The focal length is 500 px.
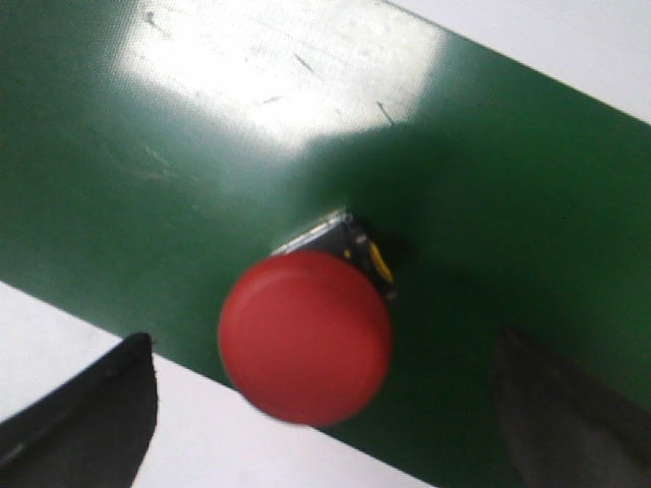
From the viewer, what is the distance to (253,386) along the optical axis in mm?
121

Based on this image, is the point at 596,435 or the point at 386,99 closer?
the point at 596,435

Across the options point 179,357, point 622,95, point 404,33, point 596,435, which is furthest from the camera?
point 622,95

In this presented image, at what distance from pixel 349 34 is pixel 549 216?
0.093 m

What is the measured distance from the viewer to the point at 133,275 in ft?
0.606

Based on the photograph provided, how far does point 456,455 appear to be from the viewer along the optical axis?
0.187m

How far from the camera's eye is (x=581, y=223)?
0.174m

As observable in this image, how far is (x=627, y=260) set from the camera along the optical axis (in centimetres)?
17.5

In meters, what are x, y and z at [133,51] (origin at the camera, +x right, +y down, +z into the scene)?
(-0.065, -0.062, 0.174)

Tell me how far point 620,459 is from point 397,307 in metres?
0.111

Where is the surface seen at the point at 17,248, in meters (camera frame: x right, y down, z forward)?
(-0.112, 0.006, 0.186)

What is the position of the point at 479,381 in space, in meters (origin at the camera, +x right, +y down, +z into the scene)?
(0.057, 0.054, 0.183)

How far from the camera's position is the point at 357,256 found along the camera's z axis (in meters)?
0.163

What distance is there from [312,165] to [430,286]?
0.060 m

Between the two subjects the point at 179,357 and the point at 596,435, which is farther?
the point at 179,357

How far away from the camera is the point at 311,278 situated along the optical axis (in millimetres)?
124

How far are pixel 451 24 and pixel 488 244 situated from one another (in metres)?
0.109

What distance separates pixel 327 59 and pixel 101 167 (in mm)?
89

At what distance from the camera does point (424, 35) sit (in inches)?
6.61

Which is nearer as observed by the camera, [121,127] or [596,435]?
[596,435]

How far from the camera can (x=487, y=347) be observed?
7.14 inches

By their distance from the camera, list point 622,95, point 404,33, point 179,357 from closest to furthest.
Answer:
point 404,33 < point 179,357 < point 622,95
